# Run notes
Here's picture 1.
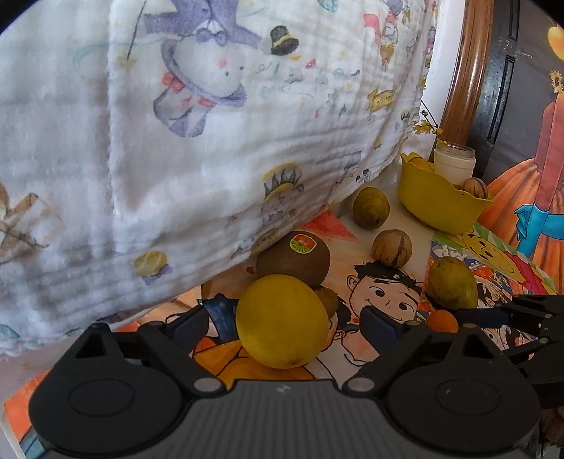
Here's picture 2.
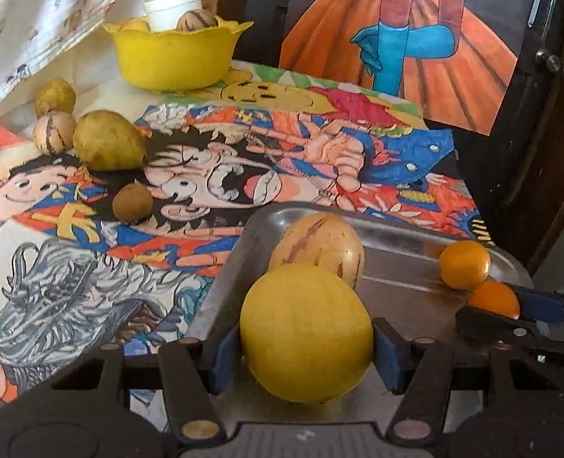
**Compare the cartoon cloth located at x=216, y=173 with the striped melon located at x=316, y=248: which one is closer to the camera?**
The striped melon, it seems.

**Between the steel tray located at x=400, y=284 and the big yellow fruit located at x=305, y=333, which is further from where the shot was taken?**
Farther: the steel tray

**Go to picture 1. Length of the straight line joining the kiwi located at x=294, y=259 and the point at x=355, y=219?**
Around 199 mm.

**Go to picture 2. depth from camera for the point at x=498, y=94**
I'd estimate 779 mm.

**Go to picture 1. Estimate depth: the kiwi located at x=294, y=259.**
189 mm or so.

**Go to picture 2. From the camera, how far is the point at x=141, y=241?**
225 mm or so.

